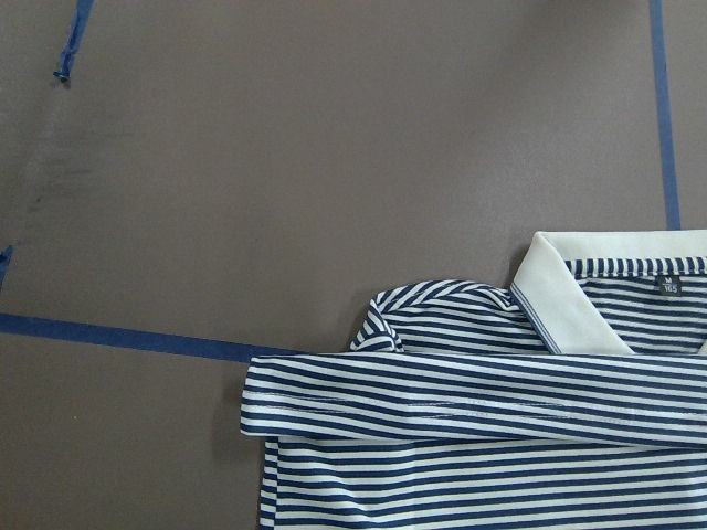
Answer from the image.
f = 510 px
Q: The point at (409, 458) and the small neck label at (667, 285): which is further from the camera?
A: The farther one is the small neck label at (667, 285).
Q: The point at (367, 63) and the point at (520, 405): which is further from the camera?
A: The farther one is the point at (367, 63).
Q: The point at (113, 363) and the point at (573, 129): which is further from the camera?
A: The farther one is the point at (573, 129).
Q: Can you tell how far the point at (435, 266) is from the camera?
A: 307 mm, roughly.
